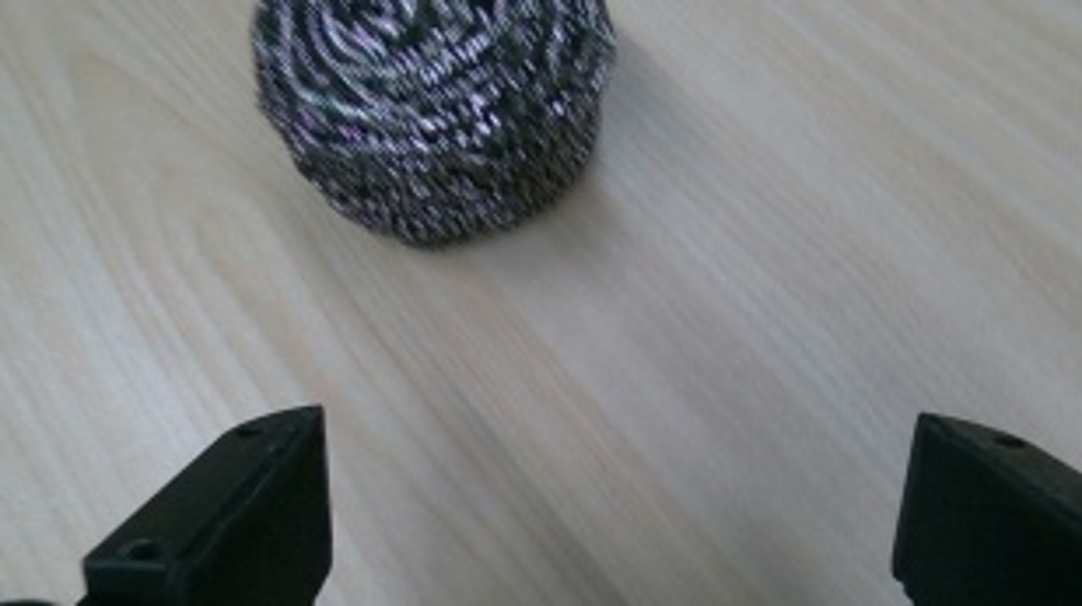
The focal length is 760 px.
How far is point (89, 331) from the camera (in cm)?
14.9
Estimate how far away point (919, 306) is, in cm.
13.5
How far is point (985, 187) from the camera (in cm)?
13.9
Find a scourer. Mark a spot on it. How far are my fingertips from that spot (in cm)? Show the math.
Where the fingertips would meet: pixel (597, 450), depth ≈ 11.2 cm
Scourer: pixel (432, 92), depth ≈ 11.2 cm
Ahead = object depth - fingertip depth = 11.2 - 11.2 = 0.0 cm
Right of the fingertips ≈ -2.4 cm
Down from the fingertips ≈ -5.3 cm
Total distance = sqrt(ahead^2 + right^2 + down^2) = sqrt(0.0^2 + (-2.4)^2 + (-5.3)^2) = 5.8 cm
